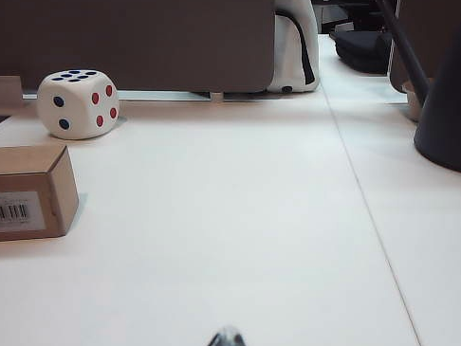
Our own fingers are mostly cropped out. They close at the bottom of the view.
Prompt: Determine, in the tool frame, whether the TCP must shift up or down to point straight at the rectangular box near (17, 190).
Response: Shift down.

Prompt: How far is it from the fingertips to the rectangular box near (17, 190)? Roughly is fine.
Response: It measures 35 centimeters.

